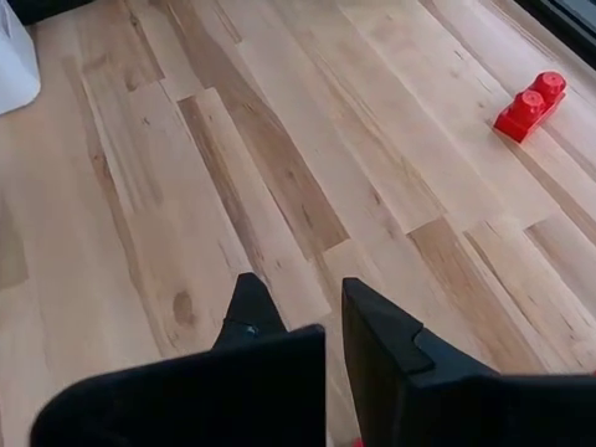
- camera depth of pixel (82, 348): 33.1 cm
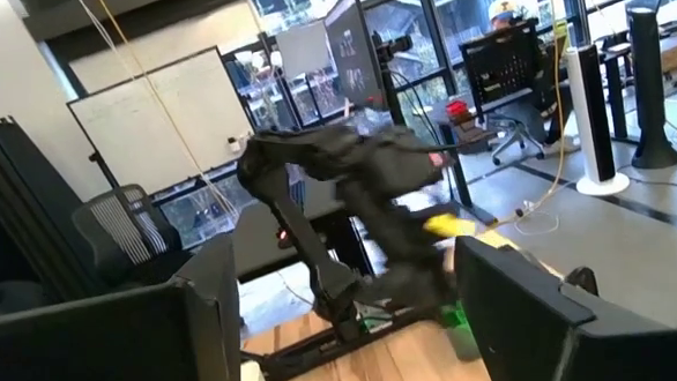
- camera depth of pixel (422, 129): 288.1 cm
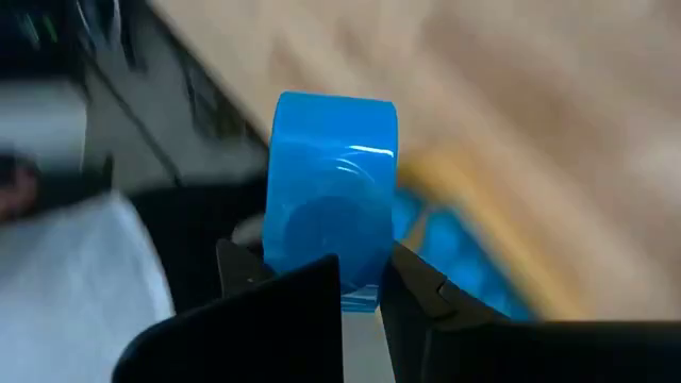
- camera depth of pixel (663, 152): 21.0 cm
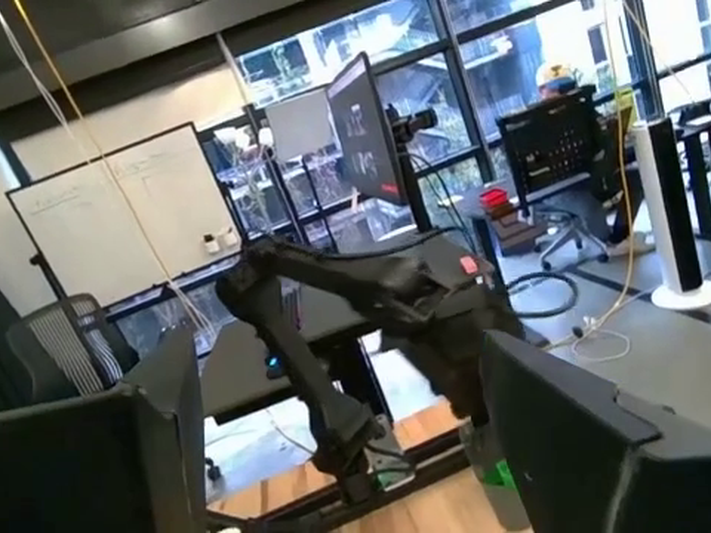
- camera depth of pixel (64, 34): 304.8 cm
